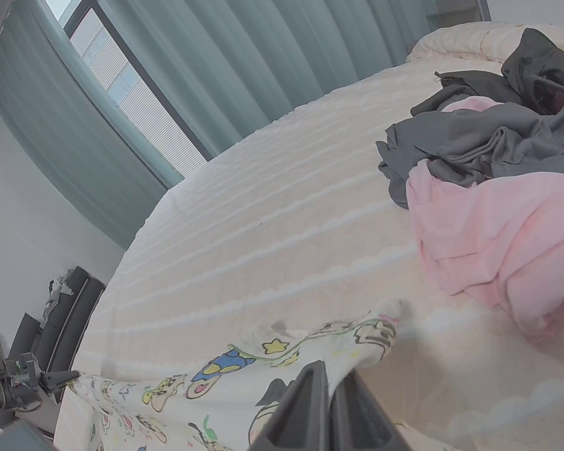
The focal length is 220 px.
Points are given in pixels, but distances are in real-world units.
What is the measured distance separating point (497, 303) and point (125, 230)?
2629mm

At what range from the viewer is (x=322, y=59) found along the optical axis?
1063 millimetres

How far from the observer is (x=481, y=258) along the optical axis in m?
0.114

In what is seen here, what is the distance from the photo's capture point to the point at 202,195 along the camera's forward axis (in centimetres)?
75.4

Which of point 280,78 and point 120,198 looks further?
point 120,198

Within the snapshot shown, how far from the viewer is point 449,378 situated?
0.314 feet

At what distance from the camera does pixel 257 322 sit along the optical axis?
22.6 cm

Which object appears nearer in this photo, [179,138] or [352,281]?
[352,281]

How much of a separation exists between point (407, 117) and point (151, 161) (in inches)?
67.74

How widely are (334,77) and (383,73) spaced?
44.8cm

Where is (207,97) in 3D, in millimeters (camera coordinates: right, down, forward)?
(-472, -783, 1261)

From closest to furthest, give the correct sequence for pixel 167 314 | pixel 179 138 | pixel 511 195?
pixel 511 195 → pixel 167 314 → pixel 179 138

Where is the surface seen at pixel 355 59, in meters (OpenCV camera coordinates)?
(0.371, -0.946, 1.038)

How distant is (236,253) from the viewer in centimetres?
35.5

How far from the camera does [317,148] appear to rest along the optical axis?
1.569ft

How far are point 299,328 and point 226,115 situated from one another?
1.418 meters

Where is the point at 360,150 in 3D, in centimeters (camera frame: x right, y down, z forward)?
(13.4, -13.5, 36.4)

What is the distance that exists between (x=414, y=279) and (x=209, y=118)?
4.920 ft

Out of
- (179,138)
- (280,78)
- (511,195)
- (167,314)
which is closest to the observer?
(511,195)

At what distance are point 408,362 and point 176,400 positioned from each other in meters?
0.217

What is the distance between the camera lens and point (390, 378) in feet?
0.391

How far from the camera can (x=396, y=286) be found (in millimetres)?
166

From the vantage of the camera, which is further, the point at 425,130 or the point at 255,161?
the point at 255,161
